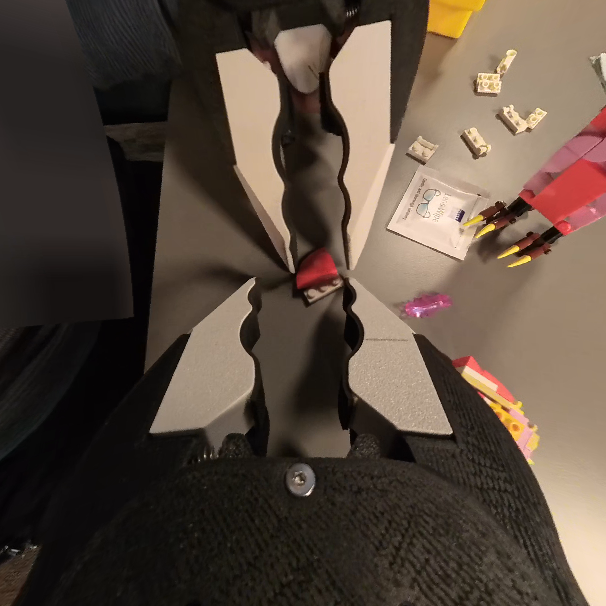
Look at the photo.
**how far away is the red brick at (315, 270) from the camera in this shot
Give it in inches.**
about 5.8in

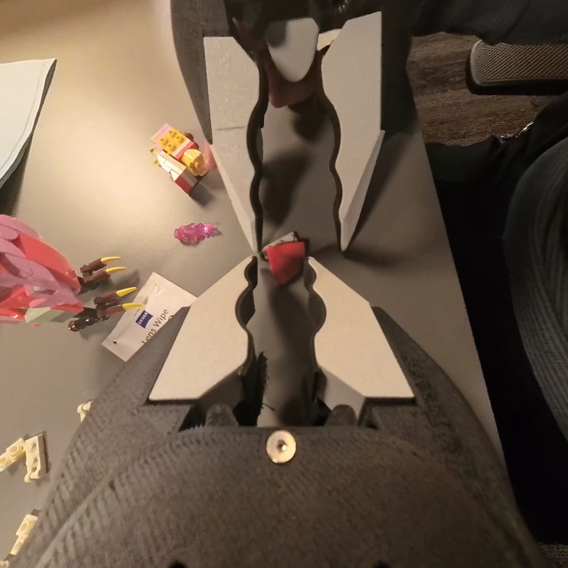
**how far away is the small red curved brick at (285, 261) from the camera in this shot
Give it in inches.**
about 5.8in

